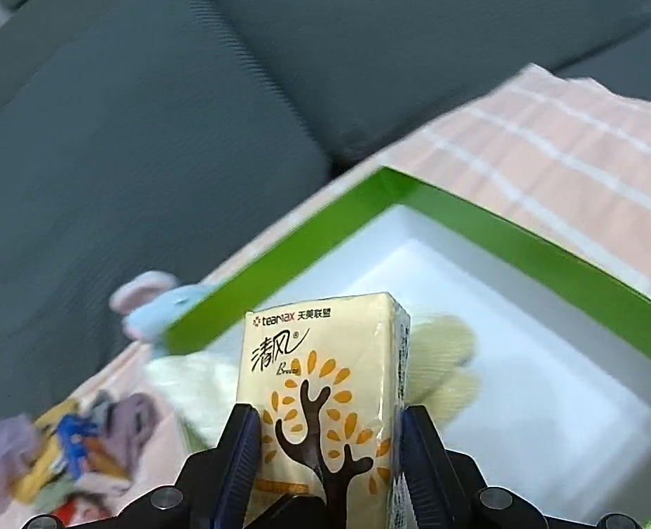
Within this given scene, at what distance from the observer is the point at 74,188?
0.398m

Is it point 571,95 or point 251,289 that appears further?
point 571,95

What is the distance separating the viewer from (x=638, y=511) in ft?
0.440

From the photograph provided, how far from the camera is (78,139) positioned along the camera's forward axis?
0.392m

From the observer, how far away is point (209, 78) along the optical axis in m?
0.425

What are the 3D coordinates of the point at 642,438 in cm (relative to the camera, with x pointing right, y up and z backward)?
(15.5, -8.0, -15.5)

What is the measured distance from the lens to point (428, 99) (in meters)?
0.460

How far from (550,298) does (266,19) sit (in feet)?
1.363

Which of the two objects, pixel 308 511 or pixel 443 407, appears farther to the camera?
pixel 443 407

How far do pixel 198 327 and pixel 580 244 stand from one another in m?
0.271

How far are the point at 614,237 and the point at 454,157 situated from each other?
18.0 cm

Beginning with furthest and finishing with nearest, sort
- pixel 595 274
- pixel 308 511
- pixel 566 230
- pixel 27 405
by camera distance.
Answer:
pixel 27 405
pixel 566 230
pixel 595 274
pixel 308 511

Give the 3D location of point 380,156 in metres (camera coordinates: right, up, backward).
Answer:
(0.057, 0.114, -0.447)

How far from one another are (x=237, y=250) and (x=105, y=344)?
19.2 centimetres

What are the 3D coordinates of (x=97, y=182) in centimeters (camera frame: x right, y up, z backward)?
(-23.8, 9.0, -40.3)

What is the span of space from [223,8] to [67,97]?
20.6 cm

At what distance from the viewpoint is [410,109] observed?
462 millimetres

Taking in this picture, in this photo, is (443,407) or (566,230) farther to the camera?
(566,230)

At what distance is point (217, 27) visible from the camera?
43.1 centimetres

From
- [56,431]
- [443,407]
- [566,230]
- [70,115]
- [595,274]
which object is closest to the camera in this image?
[595,274]

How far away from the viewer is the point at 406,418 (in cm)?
10.8

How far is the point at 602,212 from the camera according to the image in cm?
25.4

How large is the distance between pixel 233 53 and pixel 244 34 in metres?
0.031
